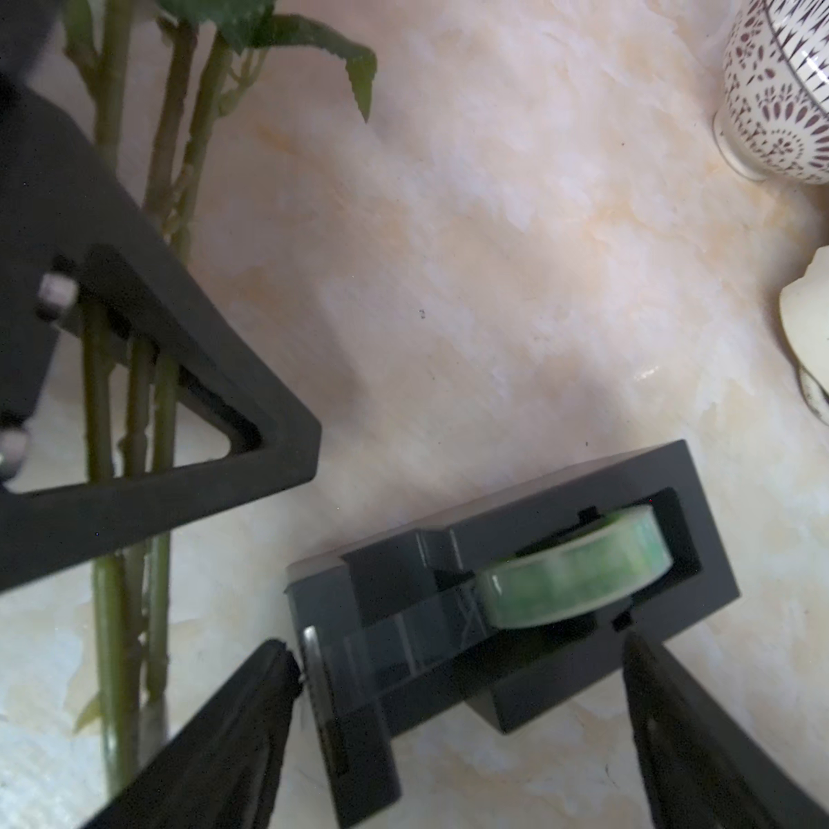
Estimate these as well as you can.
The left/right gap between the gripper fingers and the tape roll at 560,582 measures 0.022m right.
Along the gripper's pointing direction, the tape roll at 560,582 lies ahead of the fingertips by 0.013m.
